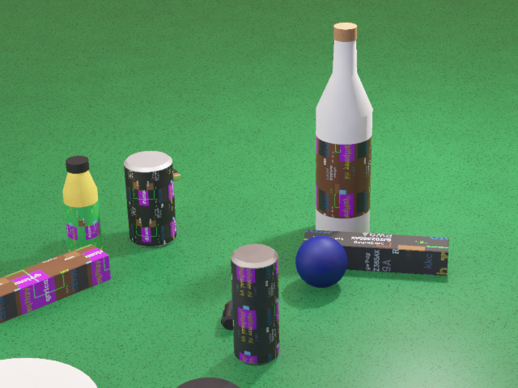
nearer to lens (the spot at pixel (240, 52) / the spot at pixel (385, 188)) = spot at pixel (385, 188)
the bottle at (343, 142) depth estimate (m) = 1.47
the spot at pixel (308, 6)/the ball at (321, 261) closer to camera = ball at (321, 261)
viewer distance to the can at (150, 199) (m) = 1.50
nearest pick (the spot at pixel (366, 221), the spot at pixel (172, 149)) = spot at pixel (366, 221)
the ball at (321, 261)–the bottle at (343, 142) distance (m) = 0.18
the spot at pixel (93, 224) distance from the can at (150, 199) (m) = 0.08
sensor-to-spot at pixel (93, 224) distance (m) = 1.48
